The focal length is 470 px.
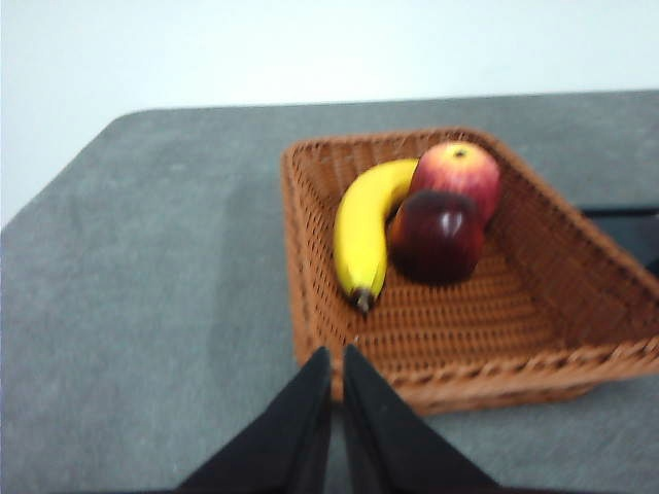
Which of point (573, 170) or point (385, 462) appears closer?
point (385, 462)

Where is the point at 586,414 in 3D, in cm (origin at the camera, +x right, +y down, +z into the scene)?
(13.4, 9.0, 25.3)

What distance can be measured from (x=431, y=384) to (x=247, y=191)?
1.071 ft

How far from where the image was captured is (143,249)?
0.396 meters

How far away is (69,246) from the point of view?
40.2 centimetres

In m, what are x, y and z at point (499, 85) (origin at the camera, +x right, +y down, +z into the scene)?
(0.242, -0.241, 0.700)

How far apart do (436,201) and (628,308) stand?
12.4cm

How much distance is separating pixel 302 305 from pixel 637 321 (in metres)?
0.174

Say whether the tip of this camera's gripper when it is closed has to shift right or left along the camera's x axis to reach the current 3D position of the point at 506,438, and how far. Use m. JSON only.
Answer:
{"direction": "right", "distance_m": 0.086}

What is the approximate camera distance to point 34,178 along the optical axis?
2.412 ft

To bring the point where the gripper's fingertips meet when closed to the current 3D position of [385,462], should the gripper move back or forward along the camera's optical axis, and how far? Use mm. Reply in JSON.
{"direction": "back", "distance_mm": 51}

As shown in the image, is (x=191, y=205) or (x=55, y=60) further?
(x=55, y=60)

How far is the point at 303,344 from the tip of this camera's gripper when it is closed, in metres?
0.102

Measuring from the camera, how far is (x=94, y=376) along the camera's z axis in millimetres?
285

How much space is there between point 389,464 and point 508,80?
2.384ft

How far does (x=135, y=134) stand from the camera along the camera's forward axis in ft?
2.034

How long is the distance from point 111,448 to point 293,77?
557mm

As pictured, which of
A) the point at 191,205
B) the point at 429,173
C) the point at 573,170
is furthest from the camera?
the point at 573,170

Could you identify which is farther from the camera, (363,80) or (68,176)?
(363,80)

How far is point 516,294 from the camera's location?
1.045ft

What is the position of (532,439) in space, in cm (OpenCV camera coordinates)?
(10.0, 9.9, 24.1)

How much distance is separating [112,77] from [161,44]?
8.7 cm

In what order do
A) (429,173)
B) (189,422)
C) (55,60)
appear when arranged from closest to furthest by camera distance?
1. (189,422)
2. (429,173)
3. (55,60)

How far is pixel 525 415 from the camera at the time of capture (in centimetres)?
25.4

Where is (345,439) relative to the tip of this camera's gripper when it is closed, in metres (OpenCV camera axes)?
(0.003, 0.071, 0.121)

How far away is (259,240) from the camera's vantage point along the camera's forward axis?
40.2cm

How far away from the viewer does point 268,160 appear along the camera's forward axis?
541 millimetres
